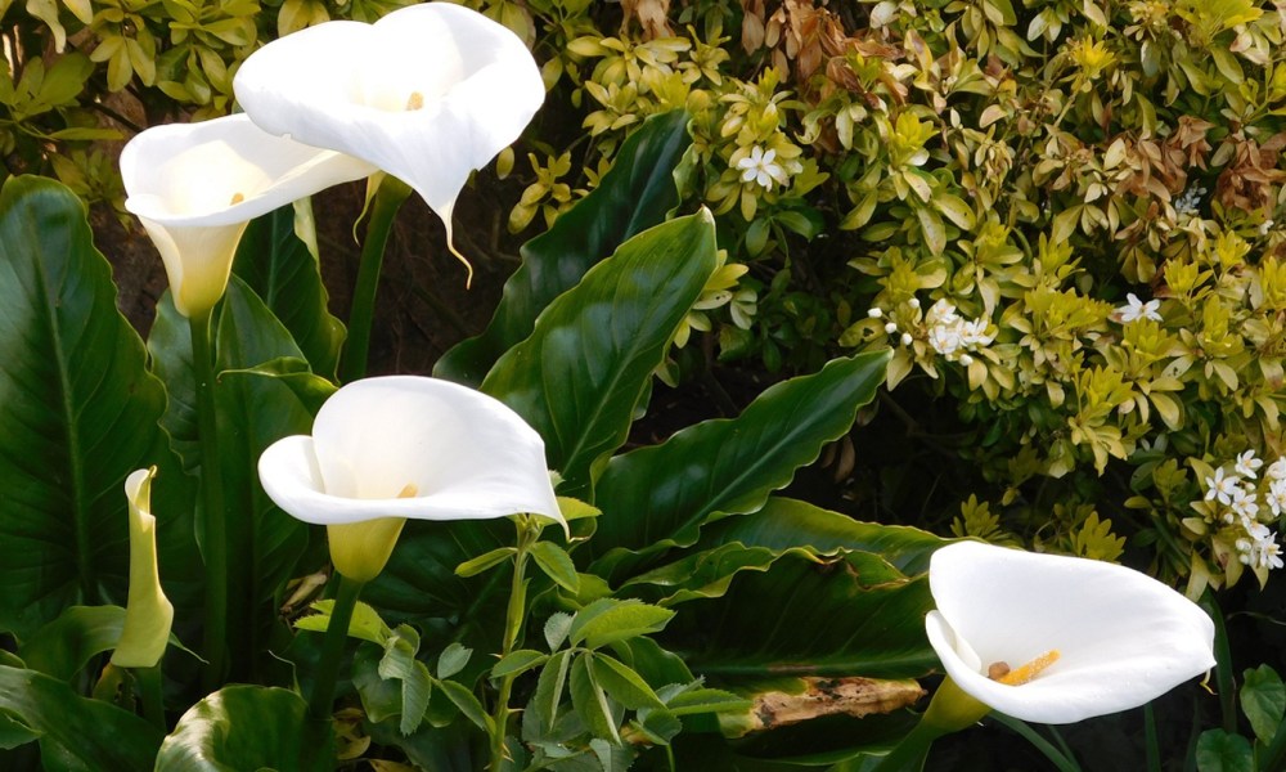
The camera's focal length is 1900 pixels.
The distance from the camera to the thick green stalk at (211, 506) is 92 cm.
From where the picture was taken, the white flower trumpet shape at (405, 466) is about 79 cm away.
